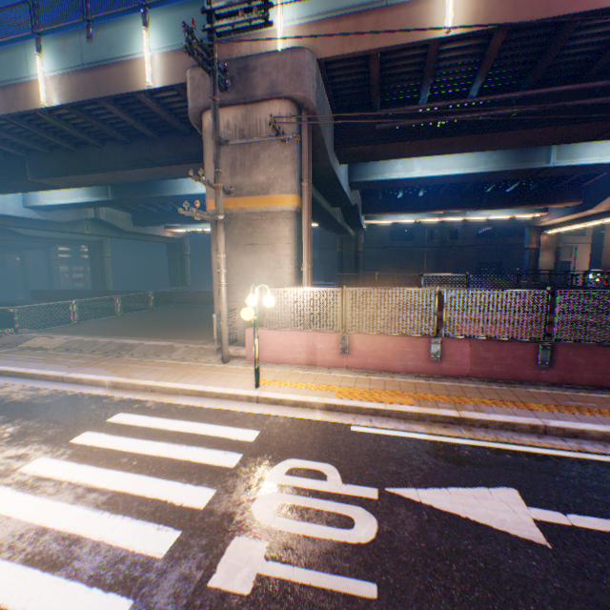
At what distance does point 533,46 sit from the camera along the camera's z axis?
9539mm

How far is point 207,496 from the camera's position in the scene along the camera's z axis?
13.4 feet

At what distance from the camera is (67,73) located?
1198 centimetres

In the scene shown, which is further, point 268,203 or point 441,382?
point 268,203

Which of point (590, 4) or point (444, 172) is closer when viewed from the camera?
point (590, 4)

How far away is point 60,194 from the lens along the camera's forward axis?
23734 millimetres

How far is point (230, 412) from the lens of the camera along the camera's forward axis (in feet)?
21.2

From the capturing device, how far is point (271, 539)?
135 inches

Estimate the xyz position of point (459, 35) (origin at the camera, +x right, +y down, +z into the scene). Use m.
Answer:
(4.41, -7.67, 8.69)

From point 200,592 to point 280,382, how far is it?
4.70 metres

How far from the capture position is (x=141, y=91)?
37.0 feet

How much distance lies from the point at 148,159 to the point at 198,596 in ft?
57.5

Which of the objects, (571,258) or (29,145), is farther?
(571,258)

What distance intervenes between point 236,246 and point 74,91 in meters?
9.42

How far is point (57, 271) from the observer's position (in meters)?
61.1

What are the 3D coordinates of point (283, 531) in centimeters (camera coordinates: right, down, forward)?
(-25, 263, 354)

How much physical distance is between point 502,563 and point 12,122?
69.7 ft

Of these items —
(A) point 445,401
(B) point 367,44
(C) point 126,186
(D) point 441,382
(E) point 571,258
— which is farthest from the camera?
(E) point 571,258

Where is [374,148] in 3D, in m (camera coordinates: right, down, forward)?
(2.96, -6.71, 13.05)

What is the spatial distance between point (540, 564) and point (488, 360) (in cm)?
501

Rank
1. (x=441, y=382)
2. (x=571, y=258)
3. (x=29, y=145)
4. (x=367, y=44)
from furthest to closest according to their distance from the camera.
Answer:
(x=571, y=258) → (x=29, y=145) → (x=367, y=44) → (x=441, y=382)

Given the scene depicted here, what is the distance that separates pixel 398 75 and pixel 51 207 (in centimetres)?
2792

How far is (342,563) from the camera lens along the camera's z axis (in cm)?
314
